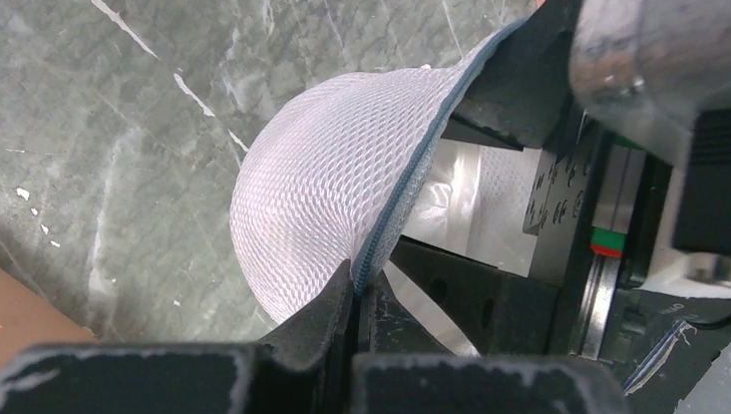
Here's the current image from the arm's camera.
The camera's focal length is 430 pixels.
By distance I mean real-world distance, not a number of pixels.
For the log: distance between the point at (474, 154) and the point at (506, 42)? 0.130 m.
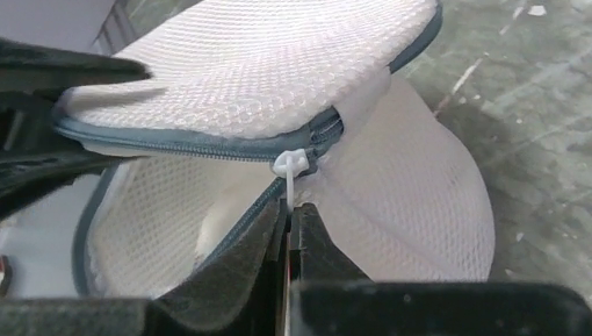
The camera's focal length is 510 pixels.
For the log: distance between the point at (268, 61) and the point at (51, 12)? 0.630 m.
